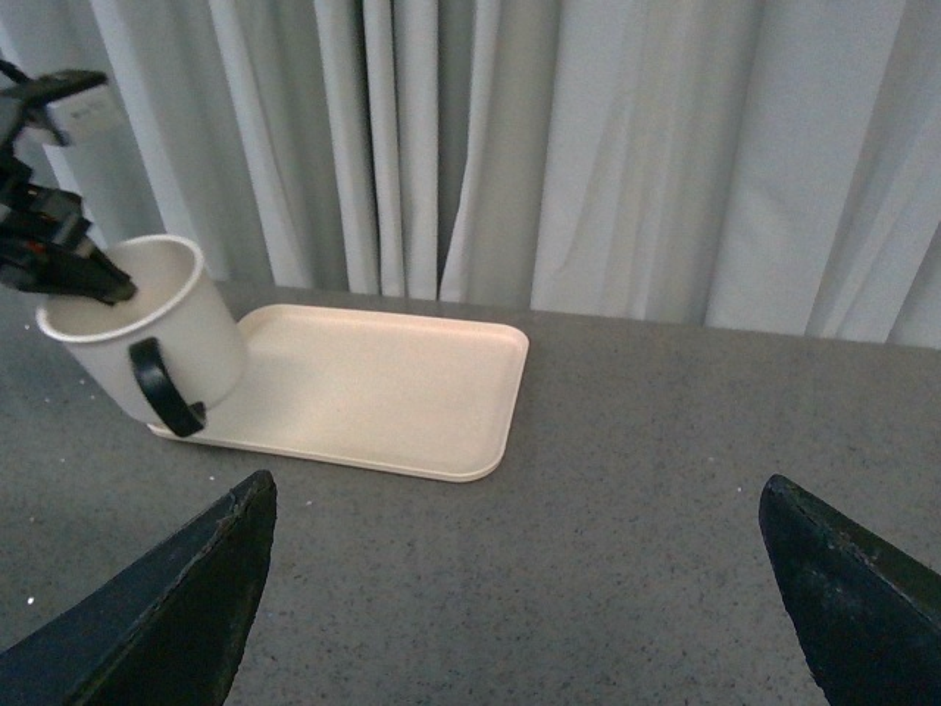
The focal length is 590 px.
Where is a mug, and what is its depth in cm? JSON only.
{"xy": [165, 352], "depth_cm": 39.2}
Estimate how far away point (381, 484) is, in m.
0.443
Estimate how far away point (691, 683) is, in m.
0.314
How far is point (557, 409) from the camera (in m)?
0.518
